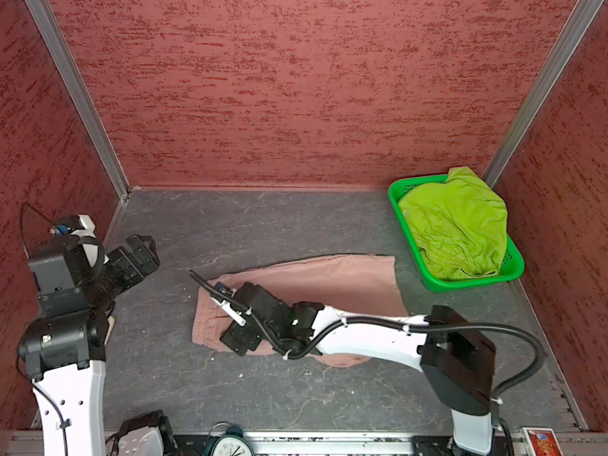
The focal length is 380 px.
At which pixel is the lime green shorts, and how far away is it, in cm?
(452, 223), 108.8 cm
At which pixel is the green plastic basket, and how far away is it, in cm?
(398, 189), 113.0 cm
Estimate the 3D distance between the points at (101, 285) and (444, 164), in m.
1.04
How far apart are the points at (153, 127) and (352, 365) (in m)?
0.84
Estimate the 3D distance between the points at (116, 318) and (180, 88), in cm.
61.2
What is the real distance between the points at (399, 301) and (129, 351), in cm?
68.3
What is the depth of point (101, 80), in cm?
97.3
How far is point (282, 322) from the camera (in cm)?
64.8
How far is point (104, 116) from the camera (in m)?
1.05
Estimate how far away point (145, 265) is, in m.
0.61
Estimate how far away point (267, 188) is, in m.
1.27
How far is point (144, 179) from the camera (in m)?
1.24
